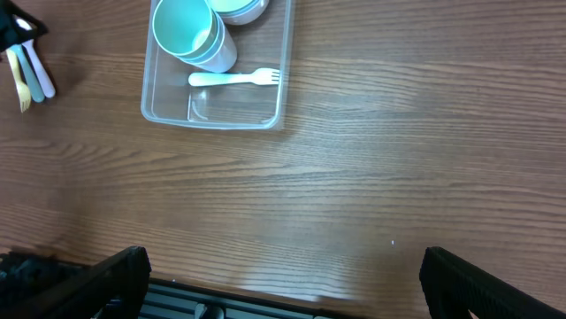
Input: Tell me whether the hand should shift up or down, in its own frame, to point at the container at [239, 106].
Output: Move the gripper down.
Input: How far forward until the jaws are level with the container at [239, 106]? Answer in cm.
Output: Something like 37.0 centimeters.
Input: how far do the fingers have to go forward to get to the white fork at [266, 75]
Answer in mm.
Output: 366 millimeters forward.
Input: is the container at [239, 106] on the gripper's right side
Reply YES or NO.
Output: NO.
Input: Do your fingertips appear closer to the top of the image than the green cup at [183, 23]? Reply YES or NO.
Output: NO.
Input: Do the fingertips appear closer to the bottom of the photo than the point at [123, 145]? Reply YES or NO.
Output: YES.
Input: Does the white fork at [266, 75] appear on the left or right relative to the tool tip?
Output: Confirmed: left.
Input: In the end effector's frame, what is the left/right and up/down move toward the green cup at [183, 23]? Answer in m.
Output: The gripper should go 0.128 meters left and 0.076 meters up.
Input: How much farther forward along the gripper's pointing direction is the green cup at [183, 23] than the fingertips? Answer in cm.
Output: About 33.5 centimeters along the axis.
